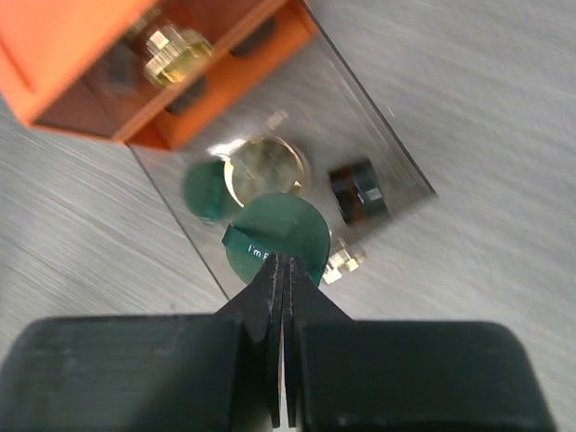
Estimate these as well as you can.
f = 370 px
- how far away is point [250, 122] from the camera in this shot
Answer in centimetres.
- Roughly 31.1 cm.
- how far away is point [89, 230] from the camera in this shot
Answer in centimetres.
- Roughly 35.6 cm.
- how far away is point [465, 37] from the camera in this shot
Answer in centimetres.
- Roughly 26.7 cm.
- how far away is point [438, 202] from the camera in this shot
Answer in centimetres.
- Roughly 28.1 cm.
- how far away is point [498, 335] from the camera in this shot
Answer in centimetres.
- Roughly 3.4 cm.
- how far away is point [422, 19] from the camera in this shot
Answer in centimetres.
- Roughly 27.4 cm.
